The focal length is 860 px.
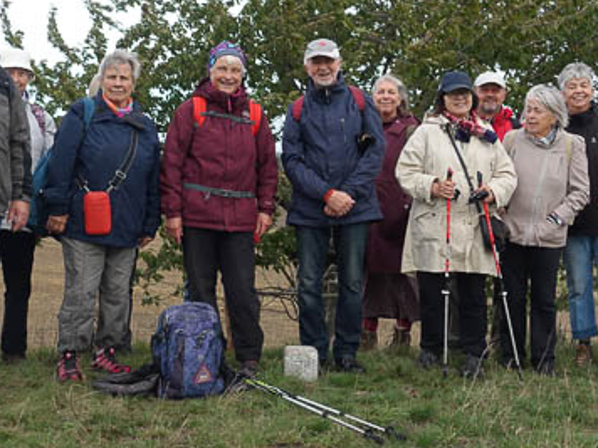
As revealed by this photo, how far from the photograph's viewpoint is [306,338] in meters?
6.63

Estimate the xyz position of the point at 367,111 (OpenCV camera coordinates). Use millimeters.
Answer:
(513, -855, 6464)

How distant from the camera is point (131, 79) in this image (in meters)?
6.11

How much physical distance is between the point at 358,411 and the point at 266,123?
7.38ft

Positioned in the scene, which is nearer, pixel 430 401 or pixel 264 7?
pixel 430 401

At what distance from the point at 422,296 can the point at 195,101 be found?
2261 millimetres

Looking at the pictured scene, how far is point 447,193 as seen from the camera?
620cm

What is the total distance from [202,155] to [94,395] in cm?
177

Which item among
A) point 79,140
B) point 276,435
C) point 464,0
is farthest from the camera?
point 464,0

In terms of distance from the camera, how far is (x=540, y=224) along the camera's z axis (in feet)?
21.0

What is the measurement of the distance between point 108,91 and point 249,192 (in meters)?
1.23

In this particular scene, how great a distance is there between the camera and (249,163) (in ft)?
20.4

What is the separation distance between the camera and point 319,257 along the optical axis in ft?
21.6

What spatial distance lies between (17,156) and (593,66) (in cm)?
648

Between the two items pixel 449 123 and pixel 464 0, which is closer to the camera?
pixel 449 123

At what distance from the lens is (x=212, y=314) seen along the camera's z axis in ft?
19.3

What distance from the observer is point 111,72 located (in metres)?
5.98

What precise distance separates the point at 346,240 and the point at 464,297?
0.99m

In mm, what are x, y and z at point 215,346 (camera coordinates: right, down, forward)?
(-550, 801, 5740)

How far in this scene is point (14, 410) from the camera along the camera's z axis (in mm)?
5183

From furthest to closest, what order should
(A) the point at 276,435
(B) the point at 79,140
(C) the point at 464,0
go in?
(C) the point at 464,0, (B) the point at 79,140, (A) the point at 276,435

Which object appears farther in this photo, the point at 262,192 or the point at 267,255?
the point at 267,255

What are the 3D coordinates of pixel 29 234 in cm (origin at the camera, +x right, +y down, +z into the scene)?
(-204, 7, 651)
